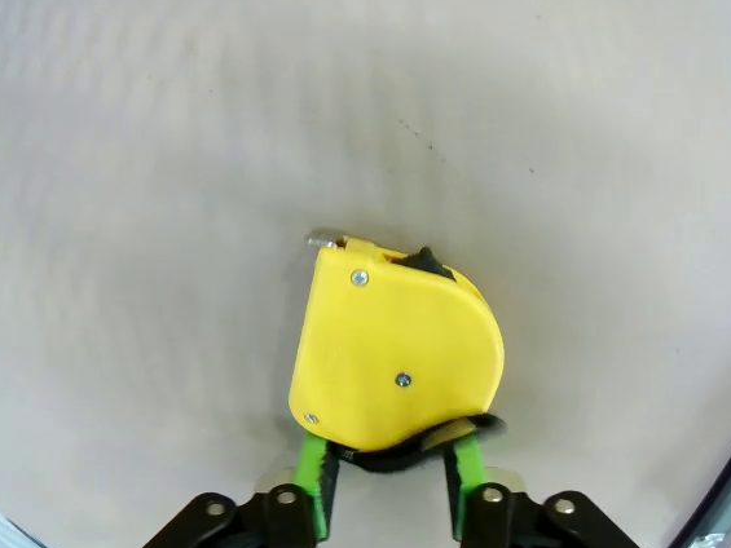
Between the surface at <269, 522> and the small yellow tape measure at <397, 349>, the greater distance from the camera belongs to the small yellow tape measure at <397, 349>.
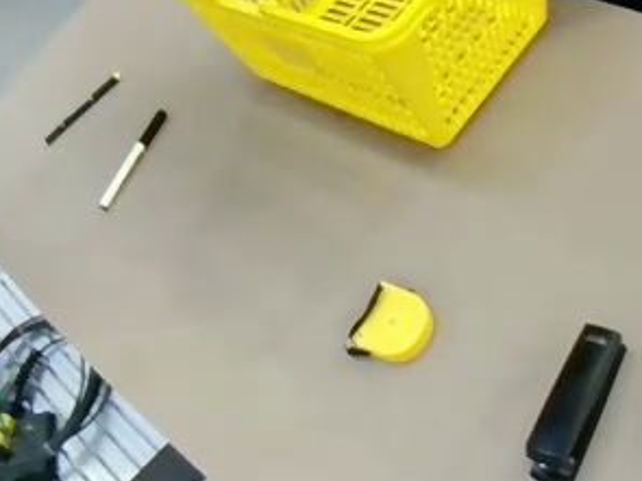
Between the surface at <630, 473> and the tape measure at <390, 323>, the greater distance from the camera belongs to the tape measure at <390, 323>.
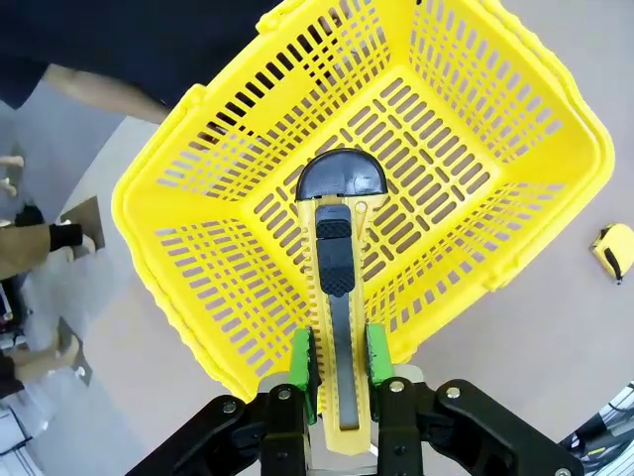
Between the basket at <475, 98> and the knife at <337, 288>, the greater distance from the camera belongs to the basket.
